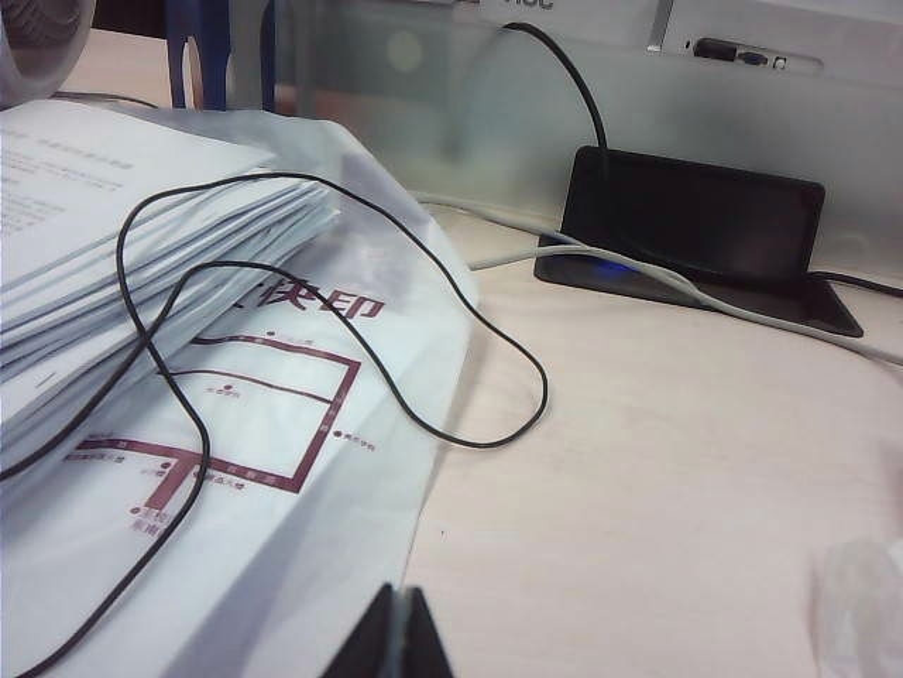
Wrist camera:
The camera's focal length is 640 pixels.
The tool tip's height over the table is 15cm.
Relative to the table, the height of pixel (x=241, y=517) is 2cm.
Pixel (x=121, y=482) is 3cm above the table.
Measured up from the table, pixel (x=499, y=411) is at 0cm.
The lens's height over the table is 23cm.
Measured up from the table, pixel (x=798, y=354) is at 0cm.
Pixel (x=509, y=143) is 6cm above the table.
